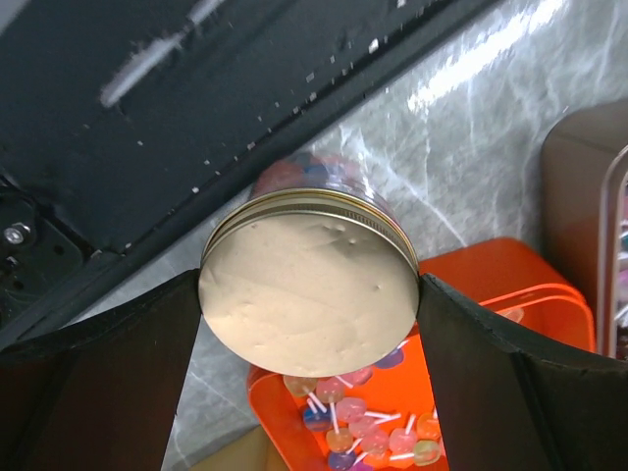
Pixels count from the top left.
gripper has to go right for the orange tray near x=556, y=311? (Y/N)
Y
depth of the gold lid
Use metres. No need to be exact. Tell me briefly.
Roughly 0.13 m.
